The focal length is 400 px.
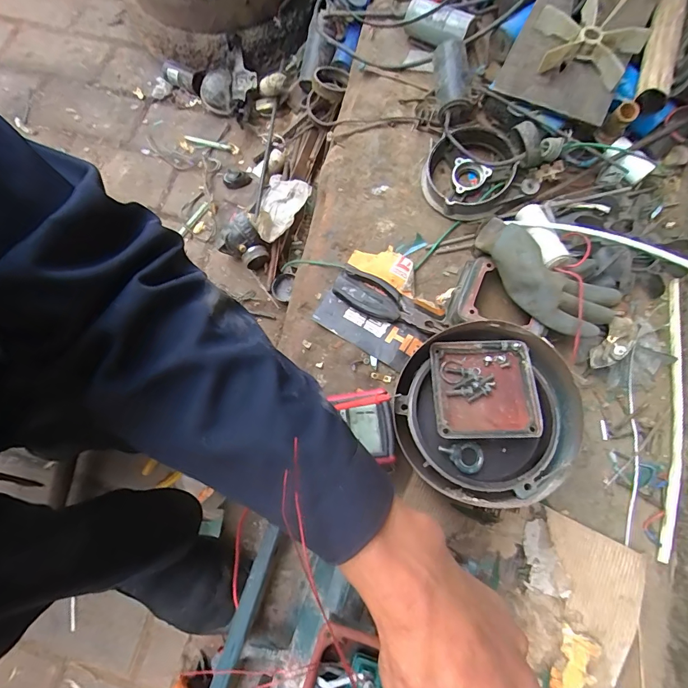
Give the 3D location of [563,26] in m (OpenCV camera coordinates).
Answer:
(0.295, -0.428, 0.543)

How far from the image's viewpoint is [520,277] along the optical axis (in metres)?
0.48

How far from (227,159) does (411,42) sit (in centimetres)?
41.4

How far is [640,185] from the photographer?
587 millimetres

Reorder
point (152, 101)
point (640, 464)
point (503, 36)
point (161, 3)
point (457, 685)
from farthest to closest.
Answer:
point (152, 101) → point (161, 3) → point (503, 36) → point (640, 464) → point (457, 685)

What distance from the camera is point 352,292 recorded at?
575 mm

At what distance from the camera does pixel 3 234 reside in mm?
170

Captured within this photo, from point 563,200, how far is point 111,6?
1200 mm

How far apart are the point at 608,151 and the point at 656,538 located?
0.49 m

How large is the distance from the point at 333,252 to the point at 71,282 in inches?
18.28

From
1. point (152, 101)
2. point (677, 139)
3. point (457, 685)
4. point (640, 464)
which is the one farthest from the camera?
point (152, 101)

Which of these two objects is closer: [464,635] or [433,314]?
[464,635]

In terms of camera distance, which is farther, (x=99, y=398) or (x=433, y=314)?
(x=433, y=314)

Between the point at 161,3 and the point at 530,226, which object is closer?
the point at 530,226

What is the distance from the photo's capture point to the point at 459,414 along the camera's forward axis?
0.45 meters

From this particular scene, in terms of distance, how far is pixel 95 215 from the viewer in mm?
203

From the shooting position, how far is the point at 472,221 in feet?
1.93

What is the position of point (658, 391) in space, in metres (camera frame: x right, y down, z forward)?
(0.404, 0.061, 0.518)

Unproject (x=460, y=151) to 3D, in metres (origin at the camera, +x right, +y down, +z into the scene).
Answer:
(0.171, -0.284, 0.595)

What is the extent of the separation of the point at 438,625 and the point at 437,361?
0.30 meters

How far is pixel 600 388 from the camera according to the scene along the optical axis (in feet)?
1.70

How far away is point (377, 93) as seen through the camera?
68.2cm

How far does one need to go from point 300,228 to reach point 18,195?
2.065 ft
